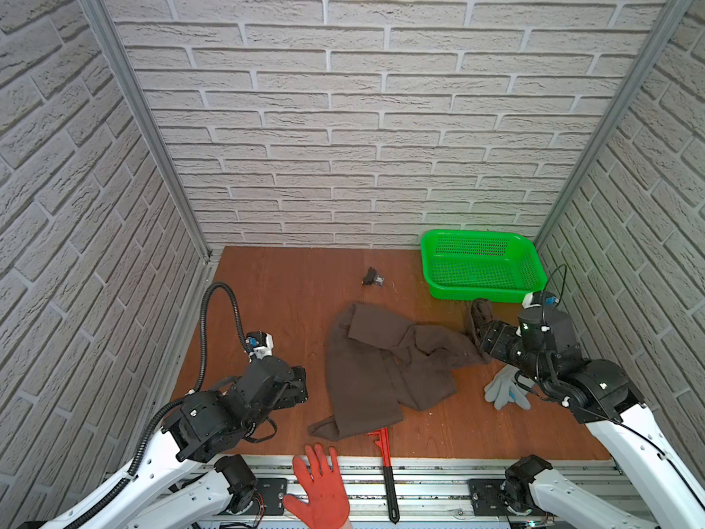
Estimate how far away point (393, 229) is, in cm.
121.5
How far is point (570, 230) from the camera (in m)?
1.08
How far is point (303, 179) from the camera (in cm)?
105.9
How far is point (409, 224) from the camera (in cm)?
118.7
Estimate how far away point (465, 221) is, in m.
1.19
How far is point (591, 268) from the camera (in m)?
0.98
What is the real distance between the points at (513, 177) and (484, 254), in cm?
28.3
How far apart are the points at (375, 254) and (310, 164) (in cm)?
39.9
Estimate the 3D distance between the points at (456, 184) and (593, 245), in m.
0.42
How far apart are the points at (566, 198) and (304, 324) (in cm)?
90.6
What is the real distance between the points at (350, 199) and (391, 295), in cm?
34.1
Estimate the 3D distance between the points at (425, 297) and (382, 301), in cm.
14.3
